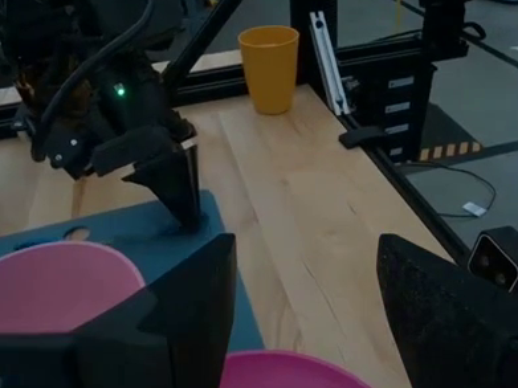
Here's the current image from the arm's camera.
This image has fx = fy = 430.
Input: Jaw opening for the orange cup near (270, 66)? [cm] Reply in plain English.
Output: Side to side, the width of the orange cup near (270, 66) is about 6.9 cm.
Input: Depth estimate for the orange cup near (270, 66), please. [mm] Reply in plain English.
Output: The depth of the orange cup near (270, 66) is 558 mm.
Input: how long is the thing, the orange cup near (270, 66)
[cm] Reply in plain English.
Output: Physically, the orange cup near (270, 66) is about 12.2 cm in length.
